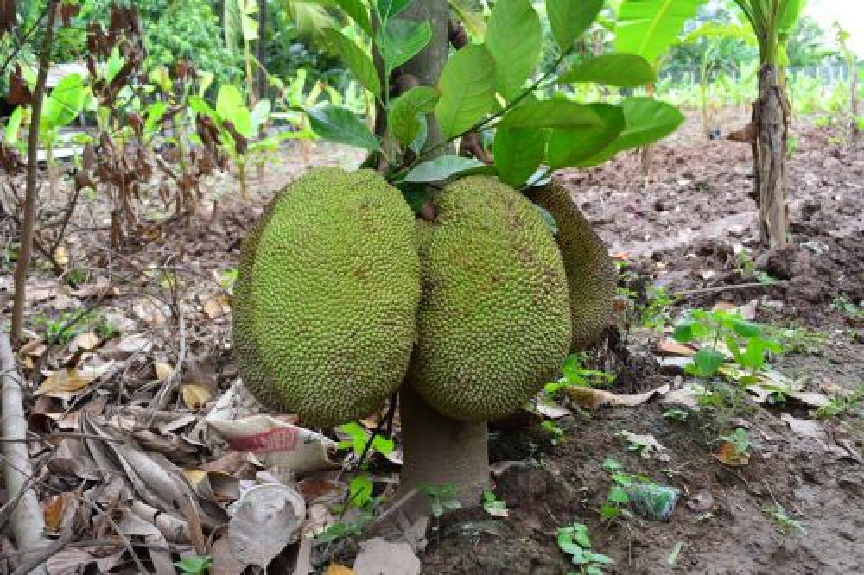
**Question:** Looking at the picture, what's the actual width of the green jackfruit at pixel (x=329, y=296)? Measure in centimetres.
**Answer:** Around 28.0 cm

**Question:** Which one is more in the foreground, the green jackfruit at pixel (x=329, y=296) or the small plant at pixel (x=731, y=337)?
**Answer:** The green jackfruit

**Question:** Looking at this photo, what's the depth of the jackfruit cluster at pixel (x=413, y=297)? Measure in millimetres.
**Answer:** Around 2014 mm

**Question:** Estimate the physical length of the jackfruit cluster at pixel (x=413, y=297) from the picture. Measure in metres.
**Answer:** Around 0.604 m

